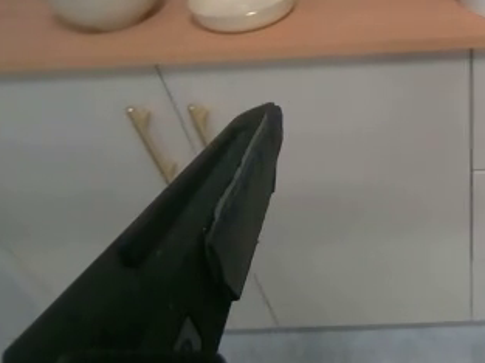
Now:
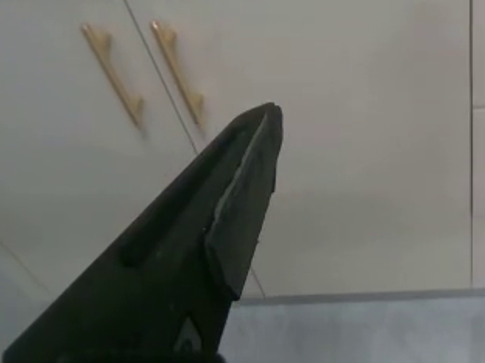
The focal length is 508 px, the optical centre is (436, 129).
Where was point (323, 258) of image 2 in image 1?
[333, 293]
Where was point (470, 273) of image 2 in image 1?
[469, 308]
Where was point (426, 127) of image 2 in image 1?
[430, 186]
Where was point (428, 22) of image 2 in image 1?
[432, 102]
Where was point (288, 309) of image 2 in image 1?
[300, 336]
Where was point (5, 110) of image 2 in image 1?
[51, 171]
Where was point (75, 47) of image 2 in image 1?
[117, 121]
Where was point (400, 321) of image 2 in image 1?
[404, 349]
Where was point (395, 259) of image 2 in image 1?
[400, 295]
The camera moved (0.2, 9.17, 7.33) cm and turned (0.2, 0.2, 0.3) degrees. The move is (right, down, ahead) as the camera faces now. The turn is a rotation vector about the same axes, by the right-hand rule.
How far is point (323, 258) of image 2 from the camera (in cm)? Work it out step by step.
In image 1: (333, 293)
Lens distortion: small
Corrected for the turn = (333, 293) rotated by (-0.2, -0.2, -0.3) degrees = (332, 296)
Shift in y = 296 - 258 = 38 px
Pixels from centre = 296 - 129 = 167 px
Depth = (focal length · move down - pixels from centre · move ahead) / shift = (508 · 9.17 - 167 · 7.33) / 38 = (4658.36 - 1224.11) / 38 = 3434.25 / 38 = 90.4 cm
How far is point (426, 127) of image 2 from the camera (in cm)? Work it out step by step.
In image 1: (430, 186)
Lens distortion: small
Corrected for the turn = (430, 186) rotated by (-0.2, -0.2, -0.3) degrees = (429, 188)
Shift in y = 188 - 127 = 61 px
Pixels from centre = 188 - 129 = 59 px
Depth = (focal length · move down - pixels from centre · move ahead) / shift = (508 · 9.17 - 59 · 7.33) / 61 = (4658.36 - 432.47) / 61 = 4225.89 / 61 = 69.3 cm
